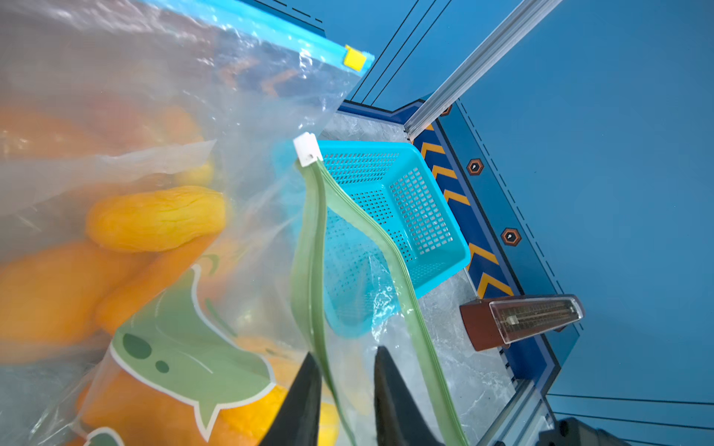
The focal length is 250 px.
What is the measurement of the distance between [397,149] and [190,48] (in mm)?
444

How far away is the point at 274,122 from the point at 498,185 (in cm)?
65.0

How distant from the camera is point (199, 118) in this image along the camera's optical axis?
0.145 meters

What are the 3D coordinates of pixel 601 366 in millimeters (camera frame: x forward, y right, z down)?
(522, 529, 290)

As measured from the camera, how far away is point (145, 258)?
236mm

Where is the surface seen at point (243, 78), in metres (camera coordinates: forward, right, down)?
(0.136, -0.058, -0.071)

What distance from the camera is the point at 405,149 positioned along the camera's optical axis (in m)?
0.533

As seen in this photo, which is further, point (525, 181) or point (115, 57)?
point (525, 181)

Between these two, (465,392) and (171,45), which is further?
(465,392)

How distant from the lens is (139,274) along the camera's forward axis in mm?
232

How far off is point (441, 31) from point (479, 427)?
76.6 centimetres

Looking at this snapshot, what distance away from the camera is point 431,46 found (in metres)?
0.584

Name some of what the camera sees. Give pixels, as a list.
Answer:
- white slider (307, 149)

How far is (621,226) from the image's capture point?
487 millimetres

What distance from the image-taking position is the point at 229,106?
5.73 inches

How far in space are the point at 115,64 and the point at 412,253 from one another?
1.761 ft

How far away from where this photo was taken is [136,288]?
0.733 ft

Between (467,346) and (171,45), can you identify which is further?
(467,346)
